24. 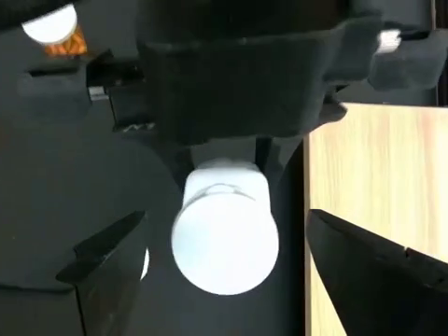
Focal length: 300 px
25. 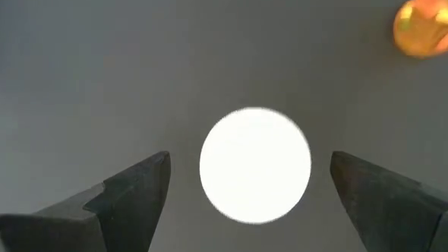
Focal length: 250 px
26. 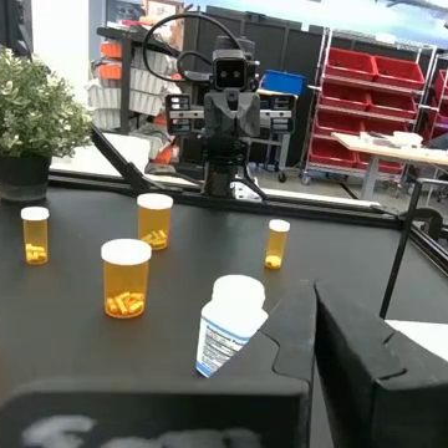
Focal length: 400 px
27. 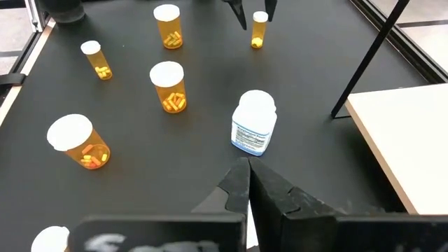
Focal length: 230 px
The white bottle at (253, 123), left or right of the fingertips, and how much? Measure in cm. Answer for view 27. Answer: Close to 2.1 centimetres to the right.
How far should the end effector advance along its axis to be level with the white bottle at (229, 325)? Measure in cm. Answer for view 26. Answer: 16.1 centimetres more.
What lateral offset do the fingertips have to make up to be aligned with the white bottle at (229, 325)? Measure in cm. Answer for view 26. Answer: 4.3 centimetres to the left or so.
